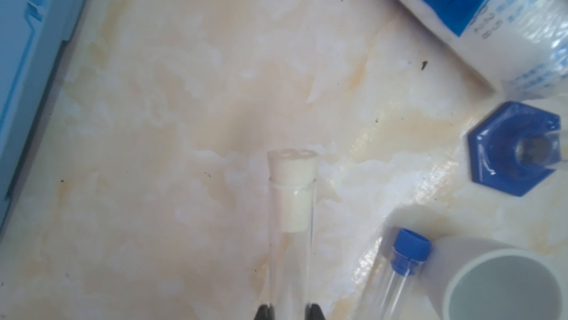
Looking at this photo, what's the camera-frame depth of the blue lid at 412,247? 11.4 centimetres
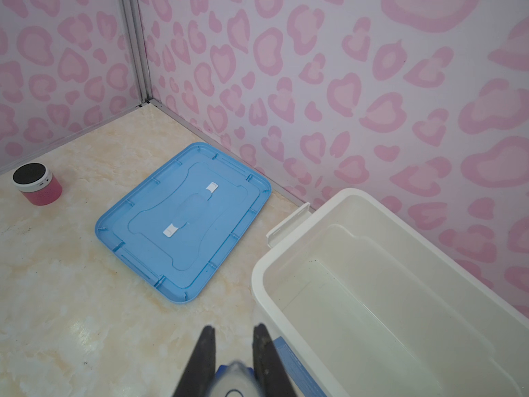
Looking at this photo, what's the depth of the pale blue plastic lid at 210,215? 49.7 centimetres
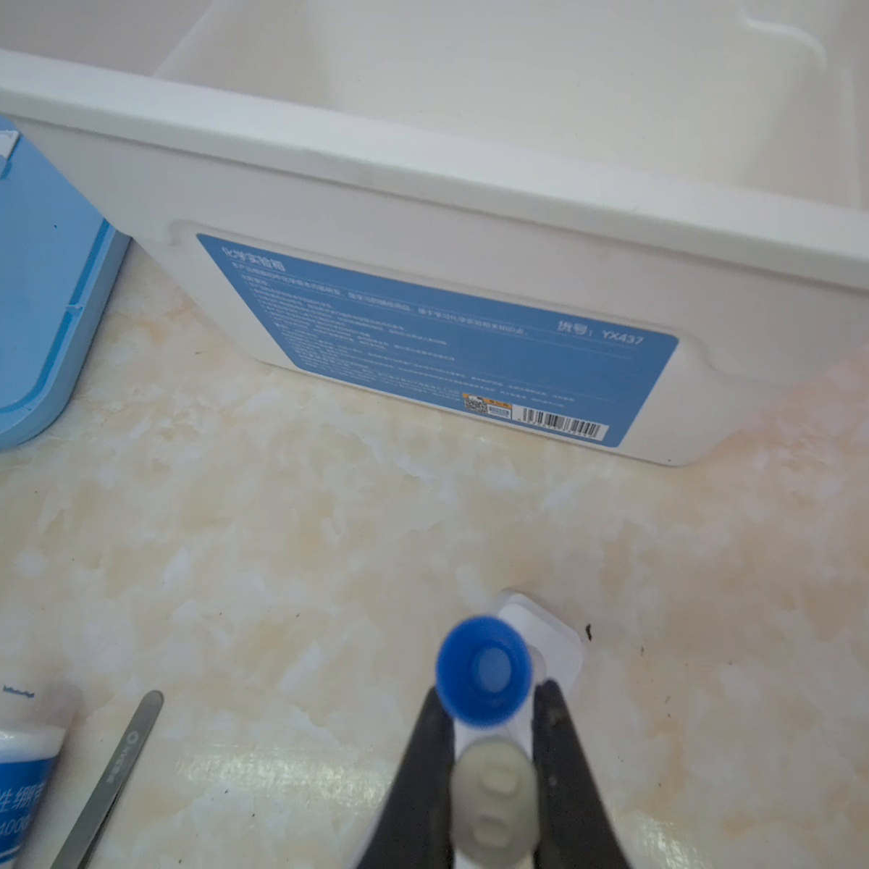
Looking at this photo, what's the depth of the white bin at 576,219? 11.4 centimetres
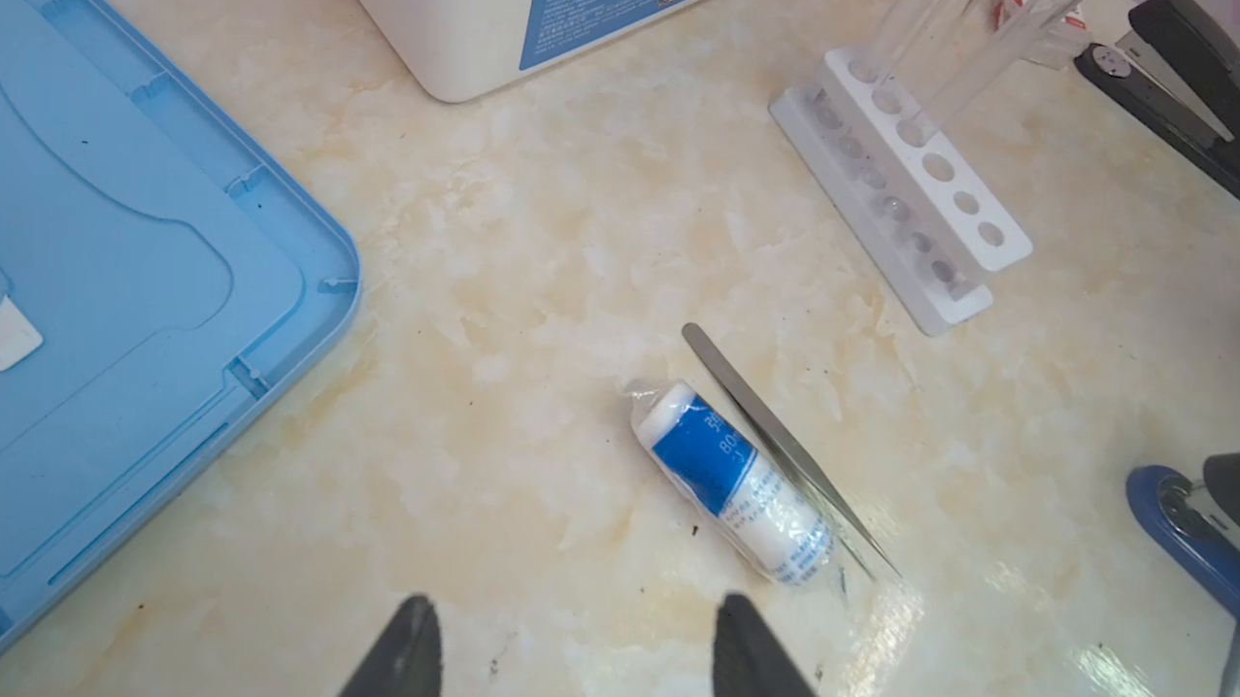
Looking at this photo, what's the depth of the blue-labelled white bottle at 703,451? 26.6 centimetres
